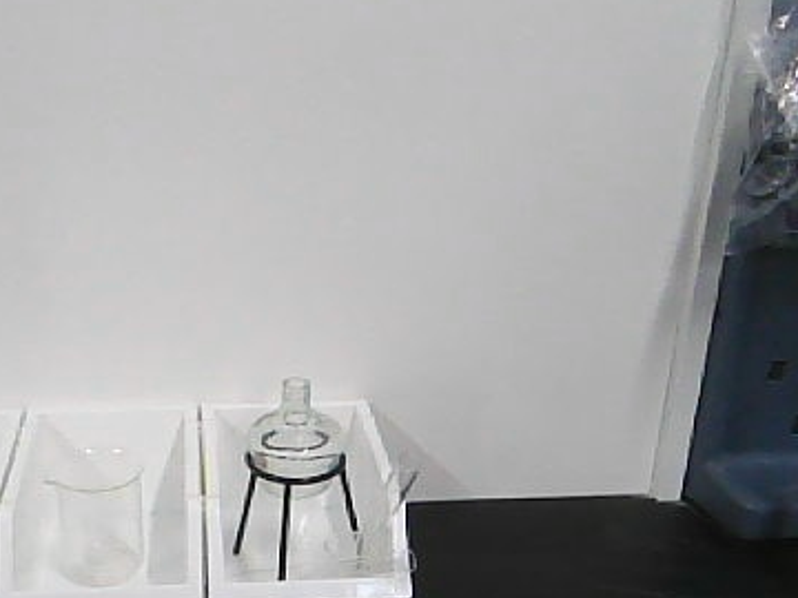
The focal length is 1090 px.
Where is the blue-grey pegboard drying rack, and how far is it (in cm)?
(783, 448), 104.6 cm
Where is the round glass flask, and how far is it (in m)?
(284, 441), 0.888 m
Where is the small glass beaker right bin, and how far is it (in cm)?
(384, 519), 83.8 cm
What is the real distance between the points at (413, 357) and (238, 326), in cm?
16.3
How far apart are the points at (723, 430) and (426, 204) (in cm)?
36.0
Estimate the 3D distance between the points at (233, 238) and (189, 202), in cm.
4.9
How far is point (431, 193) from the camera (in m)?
0.94
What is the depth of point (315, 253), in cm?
95.7
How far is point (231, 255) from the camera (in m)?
0.95
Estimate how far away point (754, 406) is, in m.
1.03
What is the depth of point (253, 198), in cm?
93.3
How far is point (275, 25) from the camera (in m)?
0.88
